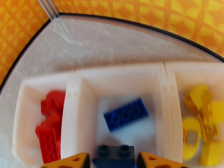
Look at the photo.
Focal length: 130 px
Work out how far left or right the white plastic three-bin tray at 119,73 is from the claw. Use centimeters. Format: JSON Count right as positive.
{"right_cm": 0.9}

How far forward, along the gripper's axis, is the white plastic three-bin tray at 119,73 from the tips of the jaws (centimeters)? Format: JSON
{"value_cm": 10.3}

